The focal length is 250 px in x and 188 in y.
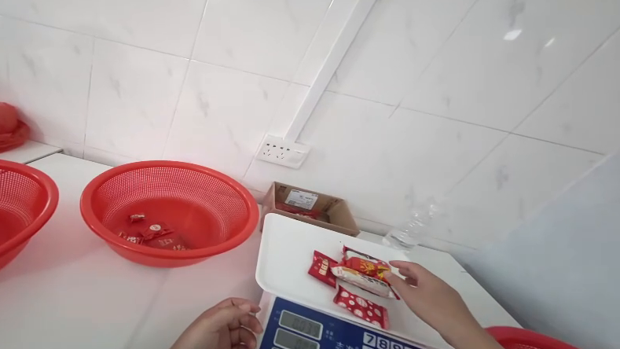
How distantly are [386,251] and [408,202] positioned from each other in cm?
25.7

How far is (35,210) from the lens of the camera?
0.306 m

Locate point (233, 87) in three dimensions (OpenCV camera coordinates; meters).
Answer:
(-0.173, -0.276, 0.546)

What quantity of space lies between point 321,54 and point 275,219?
477 millimetres

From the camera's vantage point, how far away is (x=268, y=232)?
51.3 cm

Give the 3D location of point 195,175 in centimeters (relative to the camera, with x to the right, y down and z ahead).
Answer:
(-27.6, 1.1, 57.3)

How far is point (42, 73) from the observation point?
16.89 inches

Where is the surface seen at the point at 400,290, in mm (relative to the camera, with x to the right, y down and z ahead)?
(111, 207, 437)

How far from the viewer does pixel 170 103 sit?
54.8 centimetres

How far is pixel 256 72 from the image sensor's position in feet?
1.747

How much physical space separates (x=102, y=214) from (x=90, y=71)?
0.478 metres

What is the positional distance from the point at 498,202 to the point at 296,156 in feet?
1.779

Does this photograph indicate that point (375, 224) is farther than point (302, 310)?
Yes

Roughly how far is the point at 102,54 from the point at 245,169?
542 mm

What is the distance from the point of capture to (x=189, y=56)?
19.08 inches

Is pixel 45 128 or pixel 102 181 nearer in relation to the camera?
pixel 102 181

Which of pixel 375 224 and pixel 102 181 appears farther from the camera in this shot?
pixel 375 224

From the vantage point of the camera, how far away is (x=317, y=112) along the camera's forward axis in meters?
0.612

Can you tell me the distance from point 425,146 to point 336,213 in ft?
1.034

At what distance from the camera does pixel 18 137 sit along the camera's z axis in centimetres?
47.3

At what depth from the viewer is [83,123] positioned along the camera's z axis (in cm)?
53.5
